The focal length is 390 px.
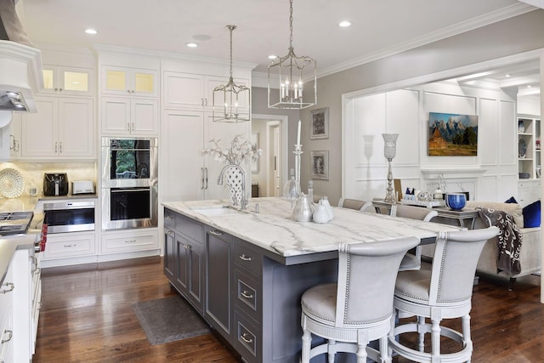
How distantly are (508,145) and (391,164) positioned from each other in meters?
3.28

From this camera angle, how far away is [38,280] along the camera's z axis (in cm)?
301

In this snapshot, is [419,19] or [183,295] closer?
[183,295]

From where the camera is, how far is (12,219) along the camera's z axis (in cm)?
288

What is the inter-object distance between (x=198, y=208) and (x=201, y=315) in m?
1.00

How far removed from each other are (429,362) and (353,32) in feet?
12.0

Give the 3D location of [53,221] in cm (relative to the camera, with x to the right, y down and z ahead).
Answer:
(-271, 50, 488)

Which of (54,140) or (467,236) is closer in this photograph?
(467,236)

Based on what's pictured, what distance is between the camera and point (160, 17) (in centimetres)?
412

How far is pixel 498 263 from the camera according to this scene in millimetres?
3947

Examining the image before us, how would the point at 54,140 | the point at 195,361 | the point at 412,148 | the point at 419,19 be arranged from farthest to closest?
the point at 412,148 > the point at 54,140 > the point at 419,19 > the point at 195,361

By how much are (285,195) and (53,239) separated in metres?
3.24

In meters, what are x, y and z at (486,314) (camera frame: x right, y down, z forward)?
(1.81, 1.12, 3.30)

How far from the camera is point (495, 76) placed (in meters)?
7.17

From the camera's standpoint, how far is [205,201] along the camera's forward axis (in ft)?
13.6

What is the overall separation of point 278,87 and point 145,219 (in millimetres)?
3361

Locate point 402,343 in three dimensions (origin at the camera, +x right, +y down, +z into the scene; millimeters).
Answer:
(917, 1135, 2760)

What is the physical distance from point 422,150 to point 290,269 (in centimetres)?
540

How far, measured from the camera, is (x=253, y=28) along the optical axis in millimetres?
4473

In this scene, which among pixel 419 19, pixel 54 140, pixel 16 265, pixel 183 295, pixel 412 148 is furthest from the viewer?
pixel 412 148

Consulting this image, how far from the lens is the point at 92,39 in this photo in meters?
4.80

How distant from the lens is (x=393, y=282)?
6.60ft

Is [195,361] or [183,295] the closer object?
[195,361]
